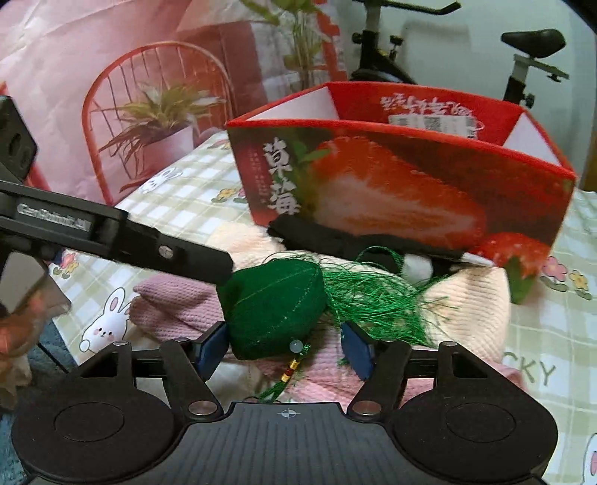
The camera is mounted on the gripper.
> Distance of point (504, 296) from the lens?
14.9 centimetres
> Give the depth of point (143, 141) relative to the camera.
57.3 centimetres
> Is point (279, 236) further away from the camera than point (100, 216)? Answer yes or no.
yes
> How far would I have to move to get from point (504, 296) to point (100, 216) in a straight line?
23.1 centimetres
> What is the distance between the camera and point (448, 100)?
28.4 centimetres
